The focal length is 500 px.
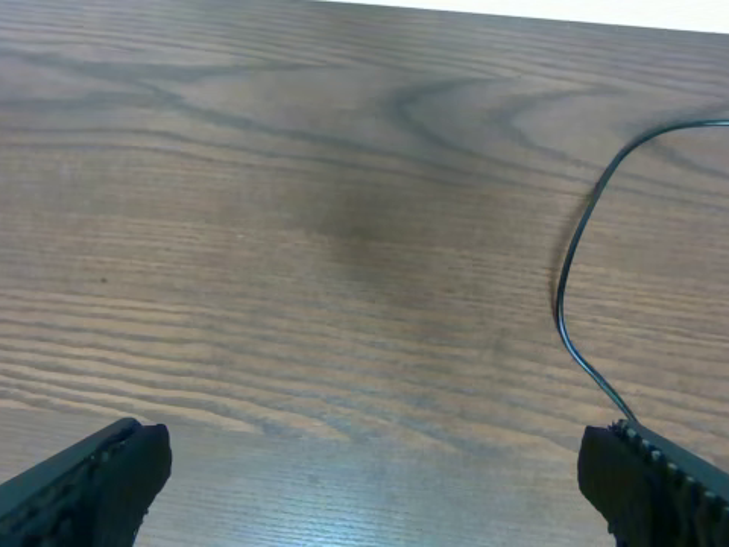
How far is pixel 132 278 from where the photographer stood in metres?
0.362

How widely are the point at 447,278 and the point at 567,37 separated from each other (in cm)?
23.5

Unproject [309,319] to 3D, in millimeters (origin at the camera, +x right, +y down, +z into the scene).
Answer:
(-39, 33, 350)

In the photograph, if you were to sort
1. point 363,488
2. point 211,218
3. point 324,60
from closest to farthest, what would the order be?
1. point 363,488
2. point 211,218
3. point 324,60

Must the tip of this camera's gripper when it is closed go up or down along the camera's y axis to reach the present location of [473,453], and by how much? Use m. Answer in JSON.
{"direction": "down", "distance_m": 0.085}

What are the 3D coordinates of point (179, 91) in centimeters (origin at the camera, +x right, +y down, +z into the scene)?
(-14.9, -14.7, 40.2)

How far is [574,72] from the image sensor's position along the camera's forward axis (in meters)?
0.396

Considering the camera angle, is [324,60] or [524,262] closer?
[524,262]

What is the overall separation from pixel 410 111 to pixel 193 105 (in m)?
0.174

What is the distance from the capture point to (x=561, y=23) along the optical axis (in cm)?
40.9

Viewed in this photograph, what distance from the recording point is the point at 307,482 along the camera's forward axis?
321 mm

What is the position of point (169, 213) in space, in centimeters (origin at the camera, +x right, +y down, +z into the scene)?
(-14.7, -4.5, 37.4)

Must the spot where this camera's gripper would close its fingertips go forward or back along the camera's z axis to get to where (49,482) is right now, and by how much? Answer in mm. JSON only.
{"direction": "back", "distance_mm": 23}

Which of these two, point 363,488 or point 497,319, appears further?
point 497,319

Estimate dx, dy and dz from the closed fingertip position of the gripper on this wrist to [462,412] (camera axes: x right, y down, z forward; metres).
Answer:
(0.064, 0.060, 0.235)

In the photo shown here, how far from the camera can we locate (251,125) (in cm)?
39.2

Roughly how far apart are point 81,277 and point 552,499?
1.185 ft

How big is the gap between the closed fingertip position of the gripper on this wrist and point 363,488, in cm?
24.8

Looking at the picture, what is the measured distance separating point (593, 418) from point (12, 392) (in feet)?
1.300

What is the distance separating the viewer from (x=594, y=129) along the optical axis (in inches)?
15.05

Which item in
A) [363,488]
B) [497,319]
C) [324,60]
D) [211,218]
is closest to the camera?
[363,488]

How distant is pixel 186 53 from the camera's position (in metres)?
0.412

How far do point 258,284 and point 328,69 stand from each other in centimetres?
18.7

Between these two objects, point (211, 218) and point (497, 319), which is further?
point (211, 218)

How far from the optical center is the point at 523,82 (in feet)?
1.296

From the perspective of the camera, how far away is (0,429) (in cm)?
33.7

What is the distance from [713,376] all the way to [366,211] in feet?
0.882
